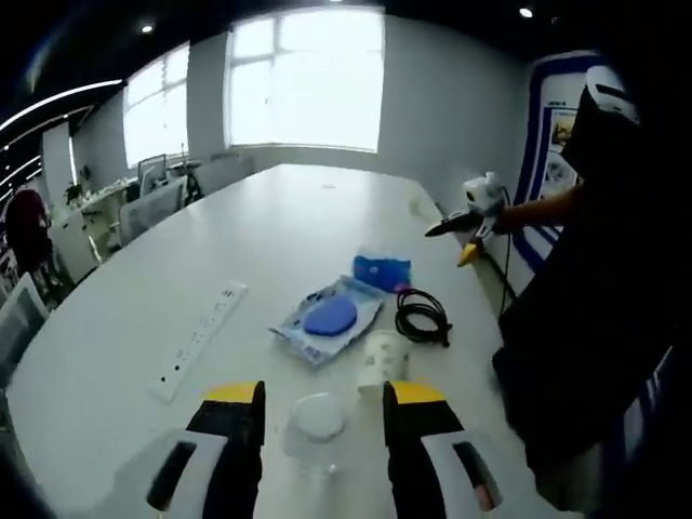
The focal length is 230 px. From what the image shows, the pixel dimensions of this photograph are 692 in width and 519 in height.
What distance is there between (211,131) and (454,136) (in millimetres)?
2894

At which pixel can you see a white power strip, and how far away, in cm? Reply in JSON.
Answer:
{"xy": [199, 336], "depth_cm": 36.8}

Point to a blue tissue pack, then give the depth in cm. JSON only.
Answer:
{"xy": [382, 270], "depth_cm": 50.4}

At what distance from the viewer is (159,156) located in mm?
2430

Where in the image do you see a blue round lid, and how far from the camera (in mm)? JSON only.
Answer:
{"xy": [328, 319], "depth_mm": 399}

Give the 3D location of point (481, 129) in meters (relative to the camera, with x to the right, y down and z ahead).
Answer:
(1.460, -1.442, 1.583)

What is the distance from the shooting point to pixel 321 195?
99.9 centimetres

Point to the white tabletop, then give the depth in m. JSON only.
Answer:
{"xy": [270, 233], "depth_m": 0.693}

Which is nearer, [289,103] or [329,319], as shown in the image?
[329,319]

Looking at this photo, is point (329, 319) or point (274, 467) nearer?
point (274, 467)

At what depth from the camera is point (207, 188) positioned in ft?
3.904

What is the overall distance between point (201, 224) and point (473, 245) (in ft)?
2.826

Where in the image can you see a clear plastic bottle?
[318, 422]

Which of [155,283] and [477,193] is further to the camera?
[155,283]

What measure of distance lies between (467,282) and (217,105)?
10.499ft

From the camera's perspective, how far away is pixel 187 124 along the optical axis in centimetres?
223.1

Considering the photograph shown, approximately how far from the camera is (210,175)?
121.0 cm

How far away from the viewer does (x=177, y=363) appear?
1.032 ft

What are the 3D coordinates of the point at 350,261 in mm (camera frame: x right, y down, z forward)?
(41, -34, 578)

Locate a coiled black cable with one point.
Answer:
(422, 315)

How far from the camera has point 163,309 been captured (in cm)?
41.0

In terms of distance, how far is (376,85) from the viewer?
1695 millimetres

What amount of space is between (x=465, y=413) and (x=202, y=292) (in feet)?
1.866
